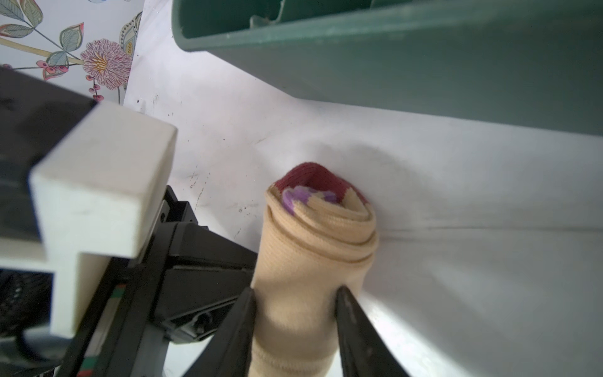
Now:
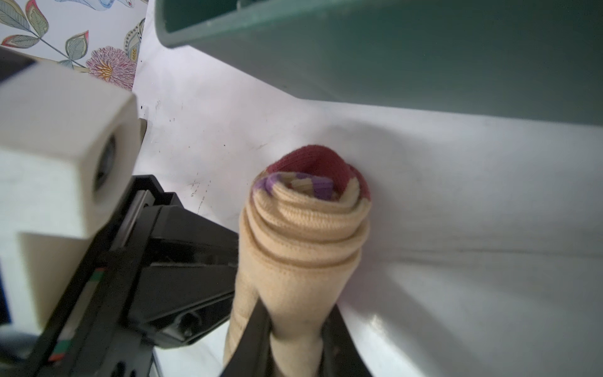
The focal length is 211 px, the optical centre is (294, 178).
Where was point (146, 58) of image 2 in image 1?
[143, 53]
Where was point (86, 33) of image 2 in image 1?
[81, 25]
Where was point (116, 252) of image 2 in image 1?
moved
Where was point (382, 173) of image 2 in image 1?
[366, 165]
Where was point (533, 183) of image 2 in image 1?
[484, 172]
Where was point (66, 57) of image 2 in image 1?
[60, 48]
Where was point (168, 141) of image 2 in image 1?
hidden
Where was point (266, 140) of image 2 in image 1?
[264, 135]
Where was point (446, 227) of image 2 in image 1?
[418, 210]
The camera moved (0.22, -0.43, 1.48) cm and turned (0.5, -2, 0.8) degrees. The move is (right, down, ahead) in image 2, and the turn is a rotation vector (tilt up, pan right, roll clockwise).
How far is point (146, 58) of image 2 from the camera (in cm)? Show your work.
In image 1: (143, 53)
Lens distortion: small, but non-square pixels can throw off triangulation
Estimated depth ≈ 39.8 cm
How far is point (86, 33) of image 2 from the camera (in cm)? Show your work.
In image 1: (81, 25)
Lens distortion: small, but non-square pixels can throw off triangulation
Estimated depth ≈ 41.6 cm
